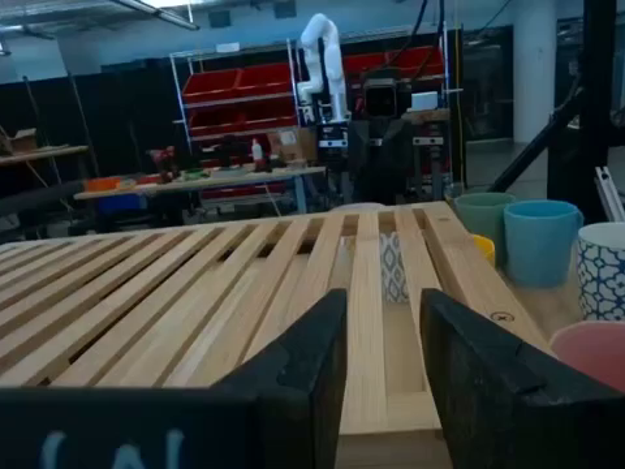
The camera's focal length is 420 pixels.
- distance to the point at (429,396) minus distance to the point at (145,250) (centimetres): -19
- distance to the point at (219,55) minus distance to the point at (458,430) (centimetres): 427
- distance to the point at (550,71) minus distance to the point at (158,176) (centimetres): 101
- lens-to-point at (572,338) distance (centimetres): 26
